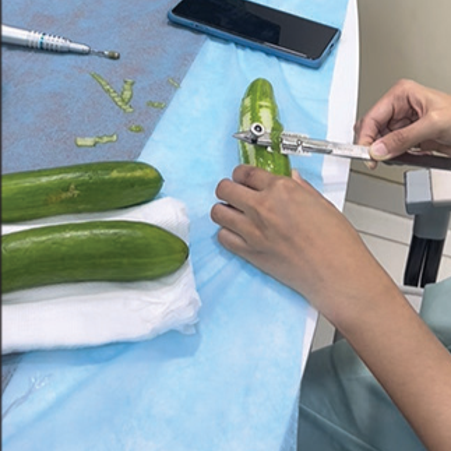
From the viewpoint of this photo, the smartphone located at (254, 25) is 1223 mm away.
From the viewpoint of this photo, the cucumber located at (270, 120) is 1073 mm away.
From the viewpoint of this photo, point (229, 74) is 1168 mm away.
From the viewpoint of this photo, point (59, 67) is 1138 mm away.
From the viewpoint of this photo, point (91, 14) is 1223 mm away.
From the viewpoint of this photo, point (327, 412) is 1100 mm away.
